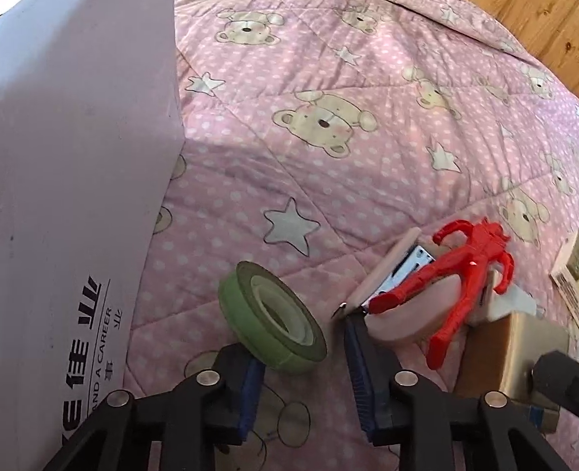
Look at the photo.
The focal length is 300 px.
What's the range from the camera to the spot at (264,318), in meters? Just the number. 0.092
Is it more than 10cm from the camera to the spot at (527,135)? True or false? True.
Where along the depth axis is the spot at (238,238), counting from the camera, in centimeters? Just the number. 14.3
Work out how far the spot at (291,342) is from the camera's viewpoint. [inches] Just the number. 3.7
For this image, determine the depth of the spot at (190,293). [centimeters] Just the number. 12.8
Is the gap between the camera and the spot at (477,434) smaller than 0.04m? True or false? False.
